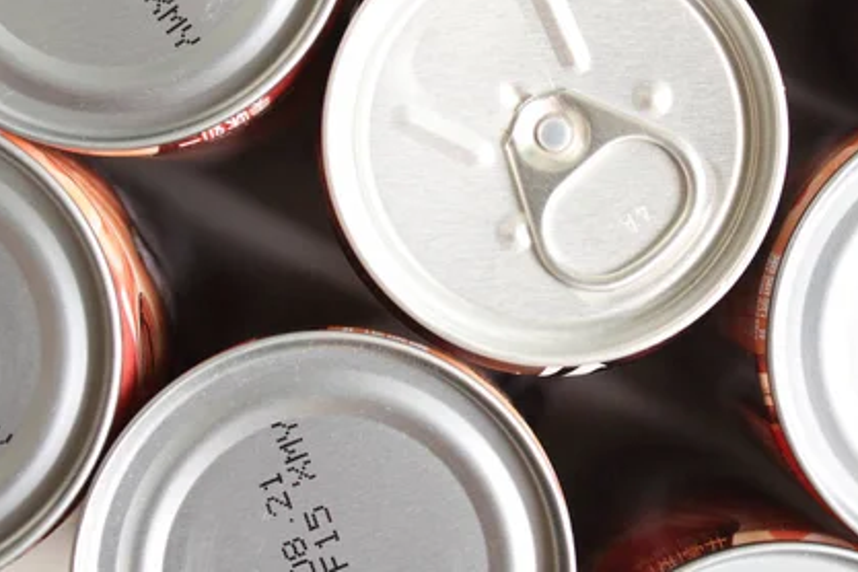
Side to side, the width of the pop tab ring located at (570, 153) is about nineteen millimetres.
